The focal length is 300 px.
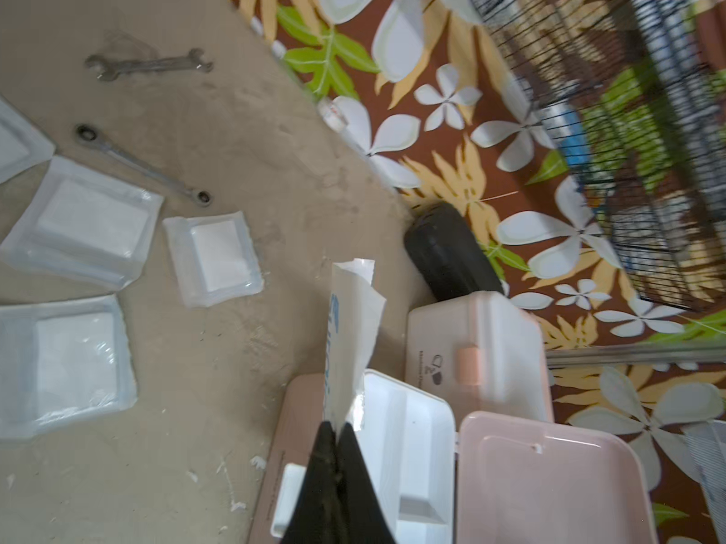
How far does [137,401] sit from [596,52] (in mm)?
646

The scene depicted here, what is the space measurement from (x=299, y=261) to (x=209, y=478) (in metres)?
0.256

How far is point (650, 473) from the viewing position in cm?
66.0

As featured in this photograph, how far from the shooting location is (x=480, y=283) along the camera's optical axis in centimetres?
61.7

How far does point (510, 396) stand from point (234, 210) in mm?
415

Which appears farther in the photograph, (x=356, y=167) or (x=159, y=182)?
(x=356, y=167)

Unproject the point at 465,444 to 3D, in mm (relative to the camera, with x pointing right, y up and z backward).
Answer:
(114, -182, -359)

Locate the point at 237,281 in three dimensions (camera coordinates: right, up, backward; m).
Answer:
(-0.151, -0.011, -0.354)

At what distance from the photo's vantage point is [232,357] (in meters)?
0.335

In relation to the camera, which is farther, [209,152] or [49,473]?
[209,152]

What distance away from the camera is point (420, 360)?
0.492m

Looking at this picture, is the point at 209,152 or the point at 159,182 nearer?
the point at 159,182

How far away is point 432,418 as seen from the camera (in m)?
0.363

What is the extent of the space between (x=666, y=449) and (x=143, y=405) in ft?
3.018

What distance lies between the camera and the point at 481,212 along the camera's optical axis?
64.6cm

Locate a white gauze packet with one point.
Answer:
(352, 329)

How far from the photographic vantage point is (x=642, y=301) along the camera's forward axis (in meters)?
0.687

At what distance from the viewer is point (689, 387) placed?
2.310 feet
